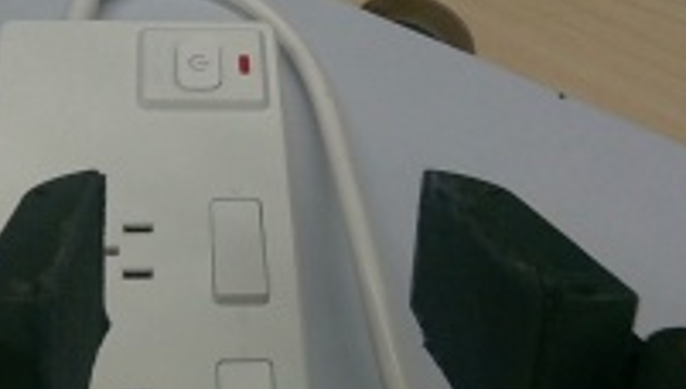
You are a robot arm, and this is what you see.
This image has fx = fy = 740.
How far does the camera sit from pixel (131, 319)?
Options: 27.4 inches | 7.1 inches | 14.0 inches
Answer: 7.1 inches
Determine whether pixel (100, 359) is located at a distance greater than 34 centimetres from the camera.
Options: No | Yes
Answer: No
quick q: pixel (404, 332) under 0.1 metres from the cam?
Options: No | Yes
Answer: No
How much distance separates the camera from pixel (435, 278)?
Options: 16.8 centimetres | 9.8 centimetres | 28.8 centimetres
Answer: 9.8 centimetres
